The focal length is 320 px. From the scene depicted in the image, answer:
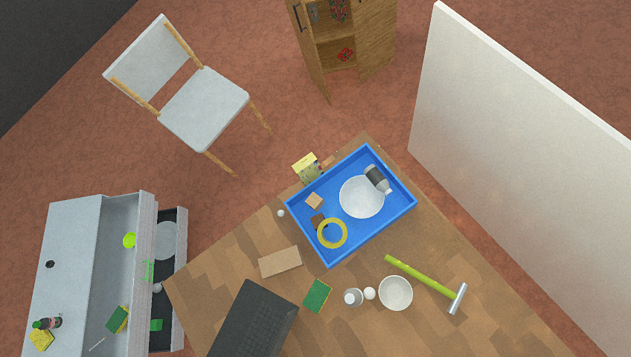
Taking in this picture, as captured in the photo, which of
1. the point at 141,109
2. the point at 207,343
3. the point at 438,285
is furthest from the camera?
the point at 141,109

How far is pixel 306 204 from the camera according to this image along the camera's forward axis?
1.30 meters

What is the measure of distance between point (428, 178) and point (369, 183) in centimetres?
81.0

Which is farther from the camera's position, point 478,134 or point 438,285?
point 478,134

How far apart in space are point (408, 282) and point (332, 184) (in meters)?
0.46

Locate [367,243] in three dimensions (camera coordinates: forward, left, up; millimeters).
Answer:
(1206, -194, -244)

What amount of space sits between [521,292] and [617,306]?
0.48 metres

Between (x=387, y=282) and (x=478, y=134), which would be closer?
(x=387, y=282)

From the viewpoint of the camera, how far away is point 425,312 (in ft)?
3.60

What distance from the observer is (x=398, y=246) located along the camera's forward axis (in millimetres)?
1181

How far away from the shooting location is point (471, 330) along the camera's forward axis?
105.4 cm

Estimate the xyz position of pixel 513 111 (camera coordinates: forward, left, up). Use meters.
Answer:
(0.986, -0.606, 0.207)

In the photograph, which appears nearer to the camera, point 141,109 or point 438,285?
point 438,285

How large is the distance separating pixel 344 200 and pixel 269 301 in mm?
471

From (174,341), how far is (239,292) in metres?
0.78

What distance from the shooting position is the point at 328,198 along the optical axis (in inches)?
50.70

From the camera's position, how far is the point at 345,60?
228.5 cm

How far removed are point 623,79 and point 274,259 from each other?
7.403 ft

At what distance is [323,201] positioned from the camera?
4.127 feet

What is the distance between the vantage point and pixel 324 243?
3.785 ft

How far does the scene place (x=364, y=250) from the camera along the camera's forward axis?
1.20 meters

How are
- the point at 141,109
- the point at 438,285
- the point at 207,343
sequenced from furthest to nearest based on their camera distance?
the point at 141,109, the point at 207,343, the point at 438,285

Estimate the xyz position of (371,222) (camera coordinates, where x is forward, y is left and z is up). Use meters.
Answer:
(1.225, -0.214, -0.169)
